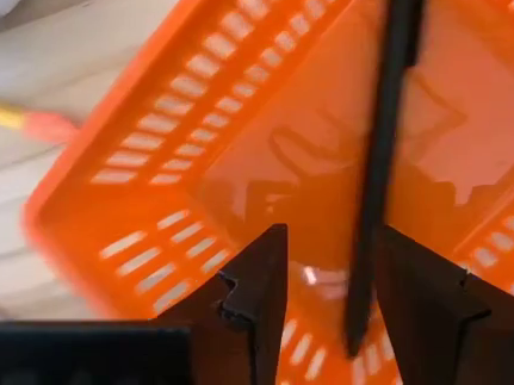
the orange bin at pixel (214, 153) camera range (millimeters): 141
shift to point the jaws at the orange bin at pixel (214, 153) (millimeters): left: 41 / up: 13
